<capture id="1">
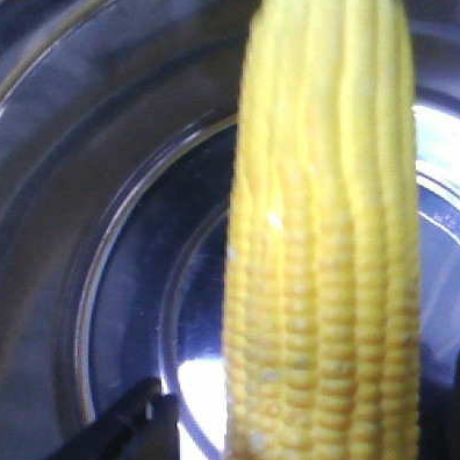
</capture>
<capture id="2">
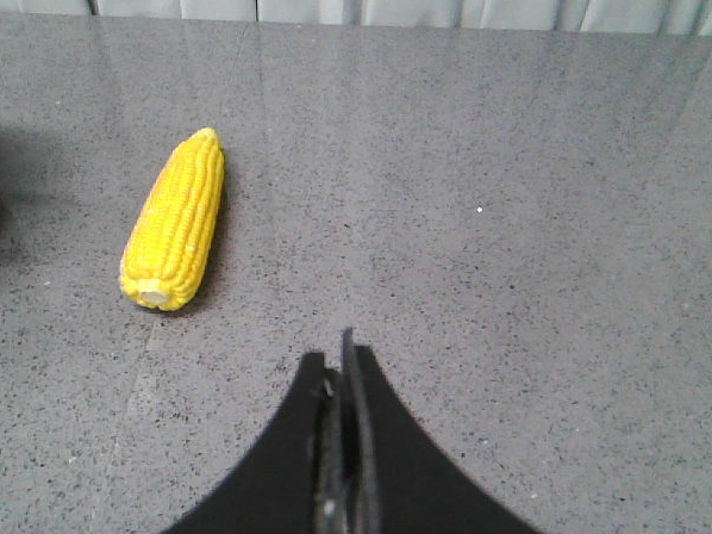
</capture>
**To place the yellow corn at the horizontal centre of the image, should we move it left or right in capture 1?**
Left

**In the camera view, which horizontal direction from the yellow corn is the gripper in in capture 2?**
Right

